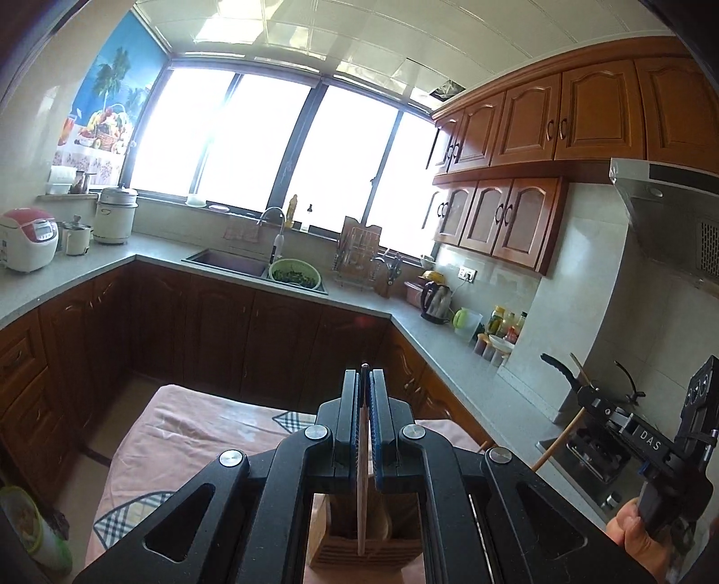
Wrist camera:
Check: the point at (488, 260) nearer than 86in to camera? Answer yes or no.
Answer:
yes
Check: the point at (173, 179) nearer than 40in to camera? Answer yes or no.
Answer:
no
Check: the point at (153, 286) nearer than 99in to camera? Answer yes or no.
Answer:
yes
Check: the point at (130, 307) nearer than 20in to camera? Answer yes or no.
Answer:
no
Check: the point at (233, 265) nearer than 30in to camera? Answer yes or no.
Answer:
no
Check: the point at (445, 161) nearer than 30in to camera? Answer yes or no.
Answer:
no
